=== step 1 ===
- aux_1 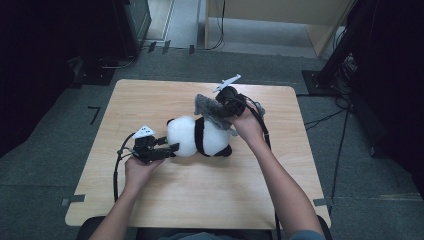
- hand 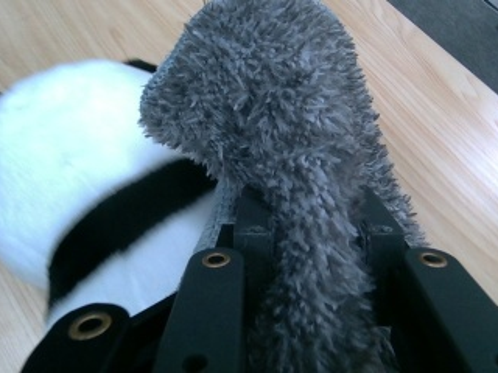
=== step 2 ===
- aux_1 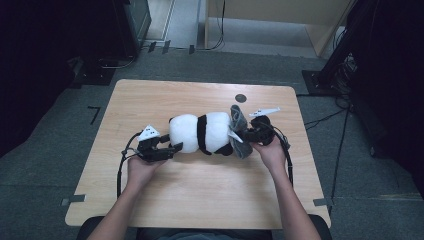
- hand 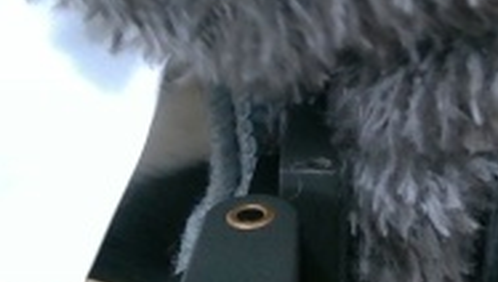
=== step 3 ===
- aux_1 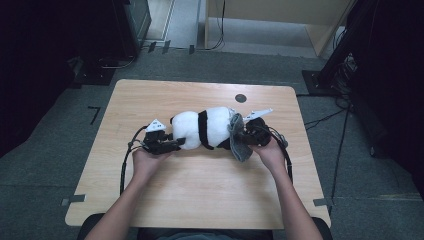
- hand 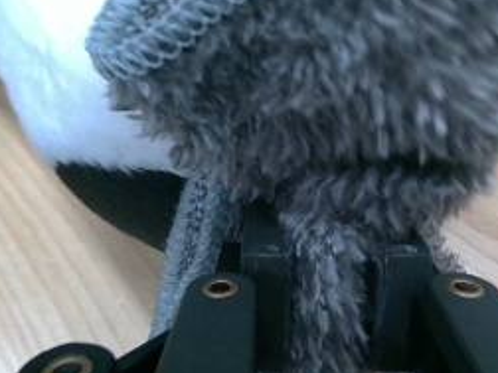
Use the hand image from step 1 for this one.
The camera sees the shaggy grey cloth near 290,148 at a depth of 0.086 m.
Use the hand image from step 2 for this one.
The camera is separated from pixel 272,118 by 0.095 m.
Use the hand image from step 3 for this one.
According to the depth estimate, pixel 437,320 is 0.064 m from the camera.
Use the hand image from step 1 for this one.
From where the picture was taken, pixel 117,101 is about 0.174 m away.
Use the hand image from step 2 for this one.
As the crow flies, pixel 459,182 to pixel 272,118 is 0.033 m.
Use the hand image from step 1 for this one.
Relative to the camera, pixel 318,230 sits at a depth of 0.077 m.
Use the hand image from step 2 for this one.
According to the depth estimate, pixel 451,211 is 0.075 m from the camera.
